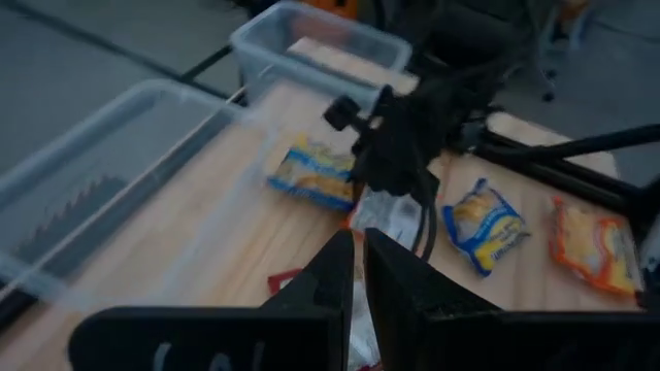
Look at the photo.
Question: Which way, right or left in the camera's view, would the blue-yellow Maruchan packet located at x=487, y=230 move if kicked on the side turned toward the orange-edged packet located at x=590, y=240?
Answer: Left

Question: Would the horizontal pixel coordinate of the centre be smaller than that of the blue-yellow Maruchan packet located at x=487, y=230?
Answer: Yes

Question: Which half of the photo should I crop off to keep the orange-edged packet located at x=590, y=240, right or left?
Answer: Left

